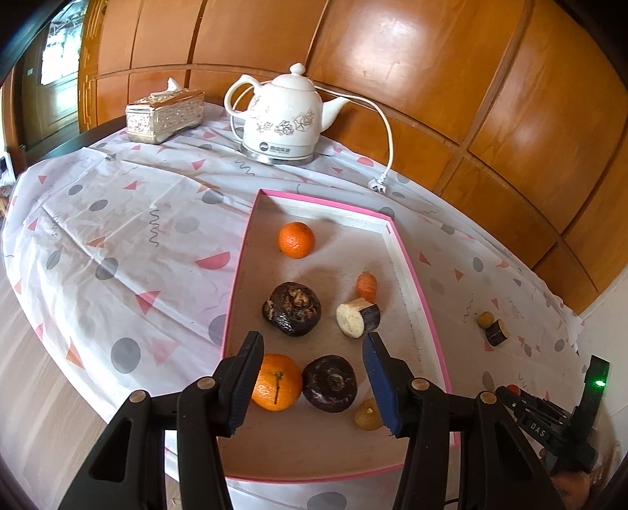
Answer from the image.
What's the distance from my viewpoint to the silver tissue box? Roughly is fine.
336 mm

Jaw opening for the smaller orange seen at (295,239)? Roughly is fine.
39 mm

Camera-to-white glazed teapot range? Roughly is fine.
343 mm

Please tell me the depth of the shallow rectangular tray as seen from the camera. Roughly is fine.
144 mm

Please estimate how far the shallow rectangular tray seen at (299,443) lies from the white glazed teapot seen at (286,115). Roughly is fine.
438 mm

